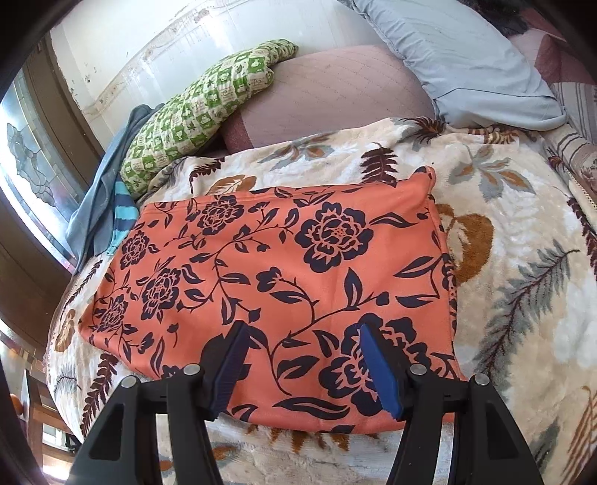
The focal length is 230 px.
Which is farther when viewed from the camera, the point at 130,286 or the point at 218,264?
the point at 130,286

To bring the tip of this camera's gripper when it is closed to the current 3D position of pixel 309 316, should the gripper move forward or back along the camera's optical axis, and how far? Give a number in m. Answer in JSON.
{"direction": "forward", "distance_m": 0.049}

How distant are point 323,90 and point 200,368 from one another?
1.778 ft

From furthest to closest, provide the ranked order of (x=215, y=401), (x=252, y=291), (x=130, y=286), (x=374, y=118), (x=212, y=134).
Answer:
(x=212, y=134) > (x=374, y=118) > (x=130, y=286) > (x=252, y=291) > (x=215, y=401)

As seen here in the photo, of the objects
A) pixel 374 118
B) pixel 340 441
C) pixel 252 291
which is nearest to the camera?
pixel 340 441

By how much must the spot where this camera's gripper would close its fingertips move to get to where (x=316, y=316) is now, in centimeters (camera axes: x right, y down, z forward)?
(1.0, 0.6, 4.8)

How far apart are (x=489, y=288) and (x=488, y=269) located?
0.02 meters

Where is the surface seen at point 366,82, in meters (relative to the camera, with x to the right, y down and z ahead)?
(0.138, -0.392, 0.370)

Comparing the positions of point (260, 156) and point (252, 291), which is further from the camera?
point (260, 156)

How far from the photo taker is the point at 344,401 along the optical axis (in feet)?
0.42

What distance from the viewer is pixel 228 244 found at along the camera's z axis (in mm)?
246

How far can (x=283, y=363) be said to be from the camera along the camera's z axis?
0.16m

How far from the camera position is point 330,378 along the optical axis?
0.14 m

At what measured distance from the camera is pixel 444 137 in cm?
30.8

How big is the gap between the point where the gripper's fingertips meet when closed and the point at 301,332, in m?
0.04

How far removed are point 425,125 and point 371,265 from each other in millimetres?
326

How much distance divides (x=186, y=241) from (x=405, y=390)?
29.4cm

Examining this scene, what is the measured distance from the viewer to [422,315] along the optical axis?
5.35 inches

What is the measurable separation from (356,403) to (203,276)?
0.19m

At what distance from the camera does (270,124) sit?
0.47m

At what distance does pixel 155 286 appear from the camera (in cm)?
24.2

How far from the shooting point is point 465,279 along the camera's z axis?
175 millimetres

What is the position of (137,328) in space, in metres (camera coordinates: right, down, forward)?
(-0.185, 0.074, 0.200)

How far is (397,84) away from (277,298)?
49.5cm

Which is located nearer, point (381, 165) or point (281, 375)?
point (281, 375)

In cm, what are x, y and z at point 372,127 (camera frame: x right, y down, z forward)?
(12.8, -24.8, 35.3)

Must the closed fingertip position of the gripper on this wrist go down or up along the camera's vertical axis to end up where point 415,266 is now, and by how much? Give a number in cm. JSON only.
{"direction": "up", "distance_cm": 3.4}
